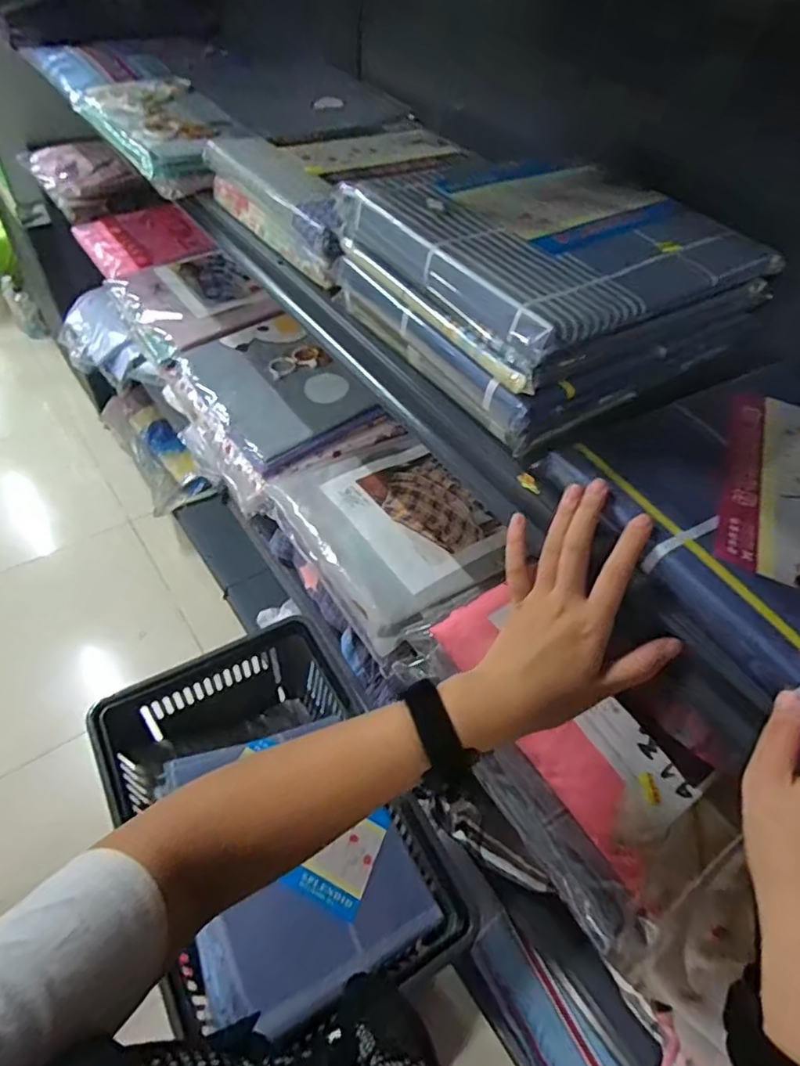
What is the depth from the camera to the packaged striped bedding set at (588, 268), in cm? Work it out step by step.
Edges: (340, 243), (769, 296)
Actual size parallel to the image plane: about 35.8 cm
Size in pixels = sqrt((769 - 340)^2 + (296 - 243)^2) = 432 px
Focal length: about 580 px
Depth = focal length * actual size / size in pixels = 580 * 35.8 / 432 = 48.1 cm
